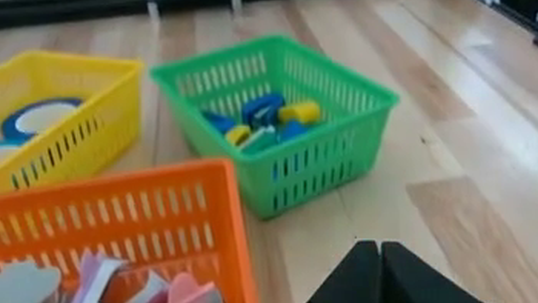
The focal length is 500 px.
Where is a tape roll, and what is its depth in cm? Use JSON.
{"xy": [33, 119], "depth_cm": 36.6}
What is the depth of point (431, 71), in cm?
47.6
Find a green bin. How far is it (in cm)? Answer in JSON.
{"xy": [214, 80], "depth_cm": 38.6}
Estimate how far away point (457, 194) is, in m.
0.32
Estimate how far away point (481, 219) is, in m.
0.30
